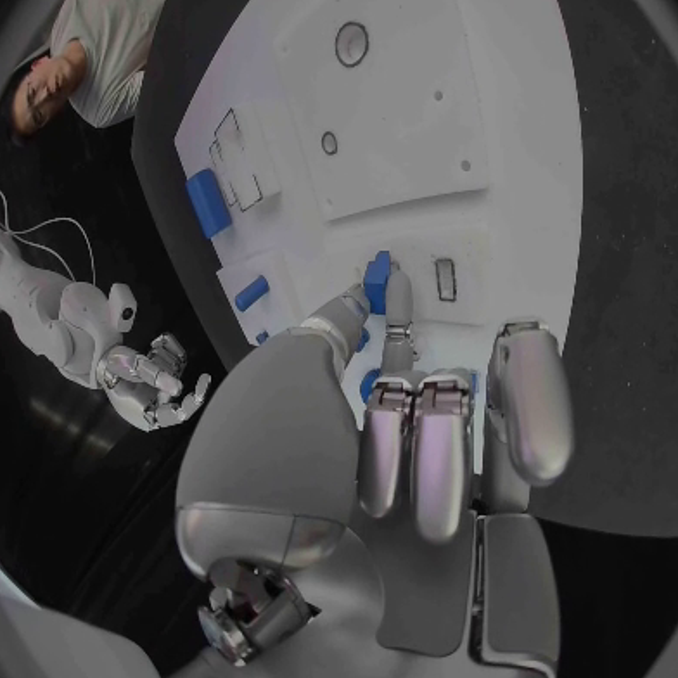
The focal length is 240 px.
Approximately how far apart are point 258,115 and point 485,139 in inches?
6.44

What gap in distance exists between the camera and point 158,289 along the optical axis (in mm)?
600

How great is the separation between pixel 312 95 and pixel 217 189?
15.0 cm

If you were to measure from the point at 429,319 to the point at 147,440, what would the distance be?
0.97 metres

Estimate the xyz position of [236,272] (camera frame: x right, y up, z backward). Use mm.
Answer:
(-120, 63, -261)

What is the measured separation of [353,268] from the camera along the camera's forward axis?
0.550ft

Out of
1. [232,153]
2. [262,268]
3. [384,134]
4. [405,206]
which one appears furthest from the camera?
[262,268]

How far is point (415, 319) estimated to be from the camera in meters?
0.16

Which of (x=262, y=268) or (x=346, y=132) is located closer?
(x=346, y=132)

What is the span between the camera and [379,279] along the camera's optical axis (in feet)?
0.44

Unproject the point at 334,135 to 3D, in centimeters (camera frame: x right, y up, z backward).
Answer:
(-0.4, 9.8, -12.5)

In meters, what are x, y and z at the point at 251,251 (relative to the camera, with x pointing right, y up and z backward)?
(-0.095, 0.076, -0.242)

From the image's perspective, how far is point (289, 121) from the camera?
14.4 centimetres

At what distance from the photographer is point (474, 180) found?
0.10m

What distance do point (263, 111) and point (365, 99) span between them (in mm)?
94

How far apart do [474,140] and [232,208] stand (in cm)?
23.0

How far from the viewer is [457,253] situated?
11.8cm

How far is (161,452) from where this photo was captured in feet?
2.24

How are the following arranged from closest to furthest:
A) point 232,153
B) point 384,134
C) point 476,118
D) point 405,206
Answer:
point 476,118 → point 384,134 → point 405,206 → point 232,153

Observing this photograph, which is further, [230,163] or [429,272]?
[230,163]

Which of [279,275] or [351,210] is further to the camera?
[279,275]

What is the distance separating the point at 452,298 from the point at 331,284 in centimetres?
10.0

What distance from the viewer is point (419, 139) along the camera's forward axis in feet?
0.33
